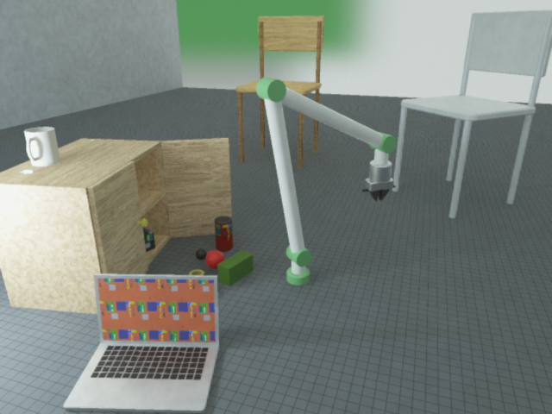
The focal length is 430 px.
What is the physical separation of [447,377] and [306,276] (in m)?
0.517

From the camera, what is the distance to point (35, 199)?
1.156m

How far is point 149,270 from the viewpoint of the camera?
1.508 metres

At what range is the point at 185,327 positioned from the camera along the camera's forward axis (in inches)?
44.23

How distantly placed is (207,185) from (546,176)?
1.972 metres

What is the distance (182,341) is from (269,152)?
1968 millimetres

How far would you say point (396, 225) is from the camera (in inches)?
72.91

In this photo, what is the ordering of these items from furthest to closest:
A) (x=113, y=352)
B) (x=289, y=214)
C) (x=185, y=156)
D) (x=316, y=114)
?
(x=185, y=156) > (x=289, y=214) > (x=316, y=114) > (x=113, y=352)

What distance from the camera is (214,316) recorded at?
111.5 cm

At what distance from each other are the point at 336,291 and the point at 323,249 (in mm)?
282

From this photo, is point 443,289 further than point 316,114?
Yes

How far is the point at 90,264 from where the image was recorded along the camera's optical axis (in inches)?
47.70

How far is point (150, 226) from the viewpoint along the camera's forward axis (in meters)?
1.719

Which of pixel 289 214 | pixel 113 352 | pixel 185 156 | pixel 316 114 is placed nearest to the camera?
pixel 113 352

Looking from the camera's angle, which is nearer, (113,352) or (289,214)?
(113,352)

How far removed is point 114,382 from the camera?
39.93 inches

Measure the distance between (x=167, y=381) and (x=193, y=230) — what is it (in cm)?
79.6

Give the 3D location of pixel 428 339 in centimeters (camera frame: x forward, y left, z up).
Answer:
(117.3, -41.2, -35.8)

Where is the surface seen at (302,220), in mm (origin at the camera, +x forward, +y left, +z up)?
(1902, -115, -59)

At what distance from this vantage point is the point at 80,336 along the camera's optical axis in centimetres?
118.3

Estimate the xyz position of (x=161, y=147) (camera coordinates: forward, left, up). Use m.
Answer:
(1.594, 0.420, 0.221)

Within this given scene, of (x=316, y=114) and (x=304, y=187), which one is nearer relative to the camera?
(x=316, y=114)

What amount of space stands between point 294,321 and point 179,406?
41.2 cm
